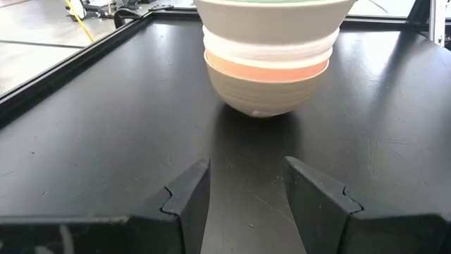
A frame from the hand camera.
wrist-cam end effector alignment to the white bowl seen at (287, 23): right by 3.8 cm, then up by 7.3 cm
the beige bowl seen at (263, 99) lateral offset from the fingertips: right by 2.8 cm
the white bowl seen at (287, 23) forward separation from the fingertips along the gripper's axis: 10.7 cm
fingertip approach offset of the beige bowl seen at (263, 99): 14.3 cm
